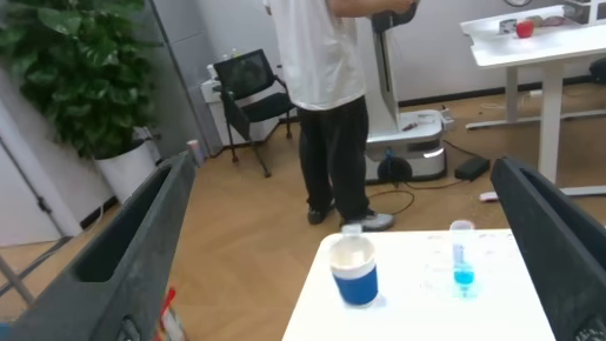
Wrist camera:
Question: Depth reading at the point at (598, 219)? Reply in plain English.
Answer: The point at (598, 219) sits 1.59 m from the camera.

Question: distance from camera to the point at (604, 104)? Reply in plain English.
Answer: The picture puts the point at (604, 104) at a depth of 2.56 m.

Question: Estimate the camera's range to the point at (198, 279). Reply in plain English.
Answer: The point at (198, 279) lies at roughly 1.91 m from the camera.

